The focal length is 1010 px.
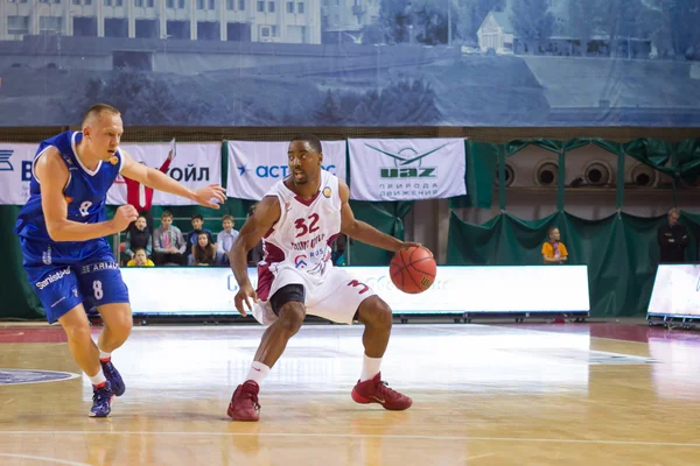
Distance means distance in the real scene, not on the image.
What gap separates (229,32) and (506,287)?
7.35 meters

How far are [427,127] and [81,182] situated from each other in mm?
16300

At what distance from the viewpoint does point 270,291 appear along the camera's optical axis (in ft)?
22.2

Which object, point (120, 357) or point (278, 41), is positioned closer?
point (120, 357)

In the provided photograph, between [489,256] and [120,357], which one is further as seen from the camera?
[489,256]

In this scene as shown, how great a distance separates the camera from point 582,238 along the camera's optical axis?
2255 cm

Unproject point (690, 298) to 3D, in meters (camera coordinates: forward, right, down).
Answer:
(17.38, 5.86, 1.13)

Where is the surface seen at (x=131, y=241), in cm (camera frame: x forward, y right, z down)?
(1892, -410, 16)

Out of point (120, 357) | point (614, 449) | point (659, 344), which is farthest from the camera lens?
point (659, 344)

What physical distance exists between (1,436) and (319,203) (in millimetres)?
2517

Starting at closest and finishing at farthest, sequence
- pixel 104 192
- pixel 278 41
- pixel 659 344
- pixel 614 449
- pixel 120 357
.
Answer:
pixel 614 449 → pixel 104 192 → pixel 120 357 → pixel 659 344 → pixel 278 41

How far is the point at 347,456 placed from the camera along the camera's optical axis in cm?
505

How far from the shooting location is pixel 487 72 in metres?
20.6

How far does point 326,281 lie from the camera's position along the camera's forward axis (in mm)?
6910

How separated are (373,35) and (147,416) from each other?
14.9m

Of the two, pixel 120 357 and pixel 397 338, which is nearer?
pixel 120 357

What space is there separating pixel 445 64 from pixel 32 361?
12012mm

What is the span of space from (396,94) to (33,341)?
914 centimetres

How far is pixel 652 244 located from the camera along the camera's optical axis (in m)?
22.6

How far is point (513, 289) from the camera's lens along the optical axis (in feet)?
62.0

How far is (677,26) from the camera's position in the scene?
829 inches

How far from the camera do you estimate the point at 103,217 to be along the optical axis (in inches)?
272

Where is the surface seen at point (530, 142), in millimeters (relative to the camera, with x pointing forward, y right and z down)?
(21969, 3924, -1968)
